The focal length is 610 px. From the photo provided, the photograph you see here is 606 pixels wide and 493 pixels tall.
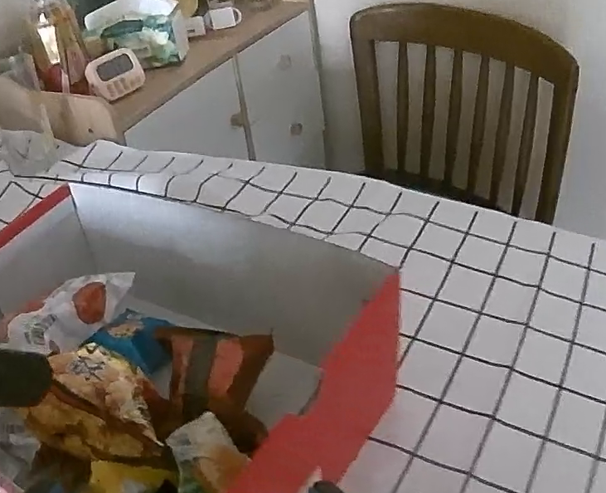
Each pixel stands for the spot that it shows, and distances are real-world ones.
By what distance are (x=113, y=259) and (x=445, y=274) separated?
26.7cm

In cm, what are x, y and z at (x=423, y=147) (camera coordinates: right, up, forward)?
(24.1, 19.9, 120.8)

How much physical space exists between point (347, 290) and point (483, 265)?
0.181 m

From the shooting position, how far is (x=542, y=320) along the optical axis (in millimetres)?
443

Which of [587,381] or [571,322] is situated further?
[571,322]

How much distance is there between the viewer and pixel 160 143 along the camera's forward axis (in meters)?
0.808

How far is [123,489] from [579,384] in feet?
1.003

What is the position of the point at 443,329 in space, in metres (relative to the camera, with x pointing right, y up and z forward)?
(0.104, -0.058, 0.444)

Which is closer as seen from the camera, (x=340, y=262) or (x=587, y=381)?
(x=340, y=262)

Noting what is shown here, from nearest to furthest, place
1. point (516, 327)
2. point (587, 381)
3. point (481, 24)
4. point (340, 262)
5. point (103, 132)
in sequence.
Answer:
point (340, 262) → point (587, 381) → point (516, 327) → point (103, 132) → point (481, 24)

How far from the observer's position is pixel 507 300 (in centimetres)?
46.3

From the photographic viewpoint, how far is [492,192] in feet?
3.736

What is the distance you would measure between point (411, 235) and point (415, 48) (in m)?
0.693

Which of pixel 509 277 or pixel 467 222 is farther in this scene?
pixel 467 222

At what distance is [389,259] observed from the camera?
19.97 inches

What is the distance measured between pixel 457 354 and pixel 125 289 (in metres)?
0.235

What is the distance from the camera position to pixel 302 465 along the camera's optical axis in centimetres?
28.5

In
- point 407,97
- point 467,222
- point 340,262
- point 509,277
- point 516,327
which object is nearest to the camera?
point 340,262

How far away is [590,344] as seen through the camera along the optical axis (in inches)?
16.59

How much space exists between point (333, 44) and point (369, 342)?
3.226 feet

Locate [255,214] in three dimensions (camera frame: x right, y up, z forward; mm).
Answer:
(-44, 30, 579)

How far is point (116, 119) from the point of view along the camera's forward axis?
72.4 cm

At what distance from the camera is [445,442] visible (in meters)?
0.365
